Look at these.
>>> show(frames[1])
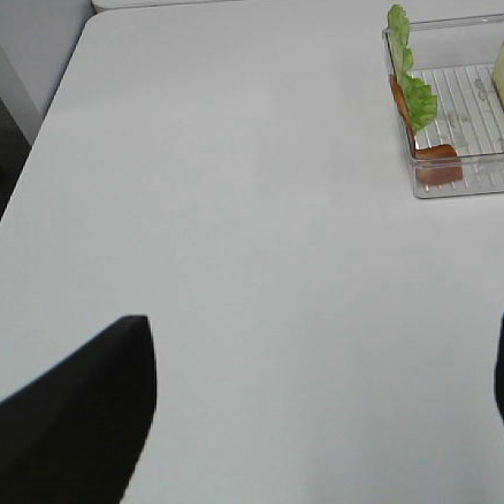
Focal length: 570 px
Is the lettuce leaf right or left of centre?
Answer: right
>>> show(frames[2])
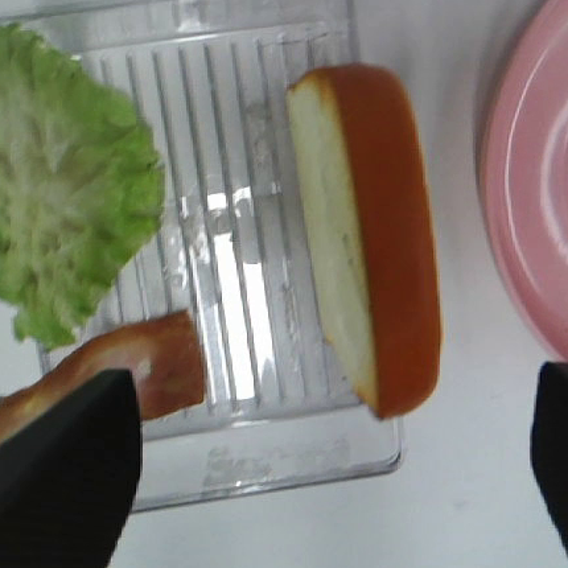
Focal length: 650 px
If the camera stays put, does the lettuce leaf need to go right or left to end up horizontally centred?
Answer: right
